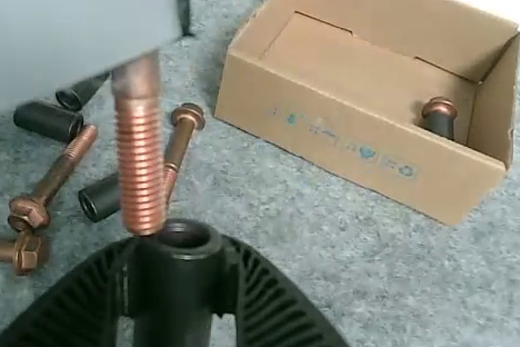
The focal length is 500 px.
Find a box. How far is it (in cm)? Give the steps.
Position in the image: (349, 147)
Endpoints: (249, 19), (513, 138)
Apparent span = √((513 − 249)² + (138 − 19)²) = 290 px
Physical span ≈ 15.9 cm
Distance from the camera = focal length × physical span ÷ apparent span = 500 × 15.9 ÷ 290 = 27.4 cm
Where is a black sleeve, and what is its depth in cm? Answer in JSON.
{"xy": [171, 314], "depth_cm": 11.3}
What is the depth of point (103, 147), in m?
0.283
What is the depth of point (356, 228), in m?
0.272
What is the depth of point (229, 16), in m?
0.392
